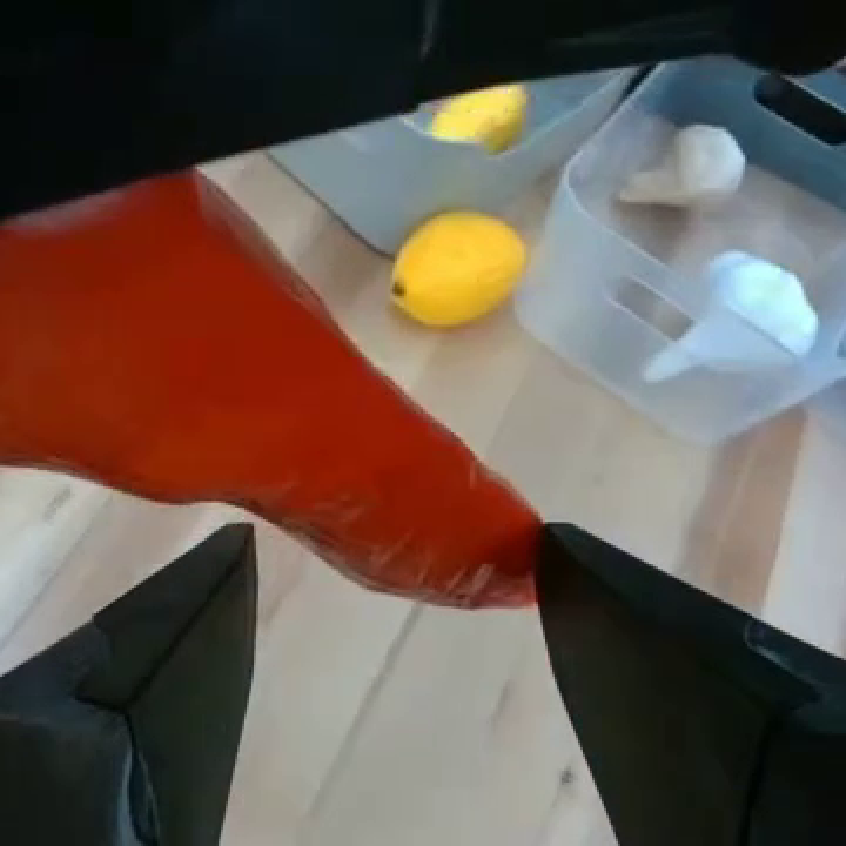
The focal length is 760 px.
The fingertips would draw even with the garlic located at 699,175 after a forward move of 323 millimetres.
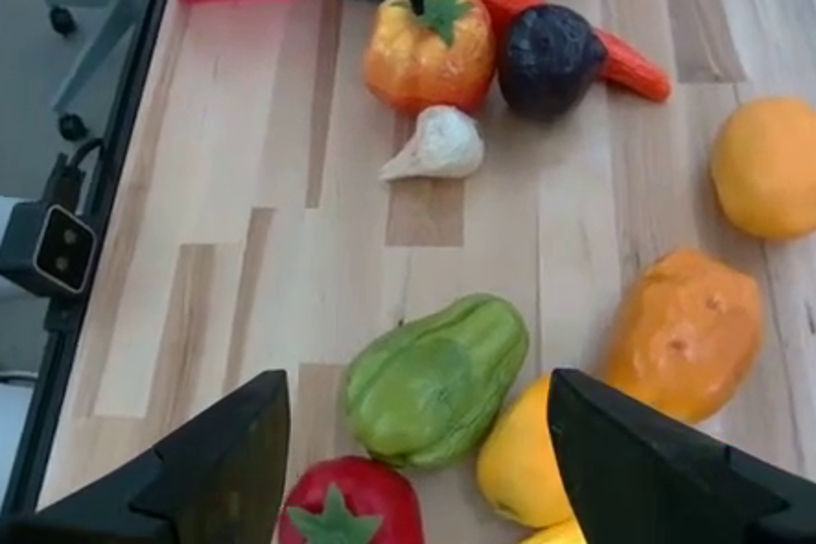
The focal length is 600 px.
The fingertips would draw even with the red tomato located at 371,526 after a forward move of 98 millimetres.
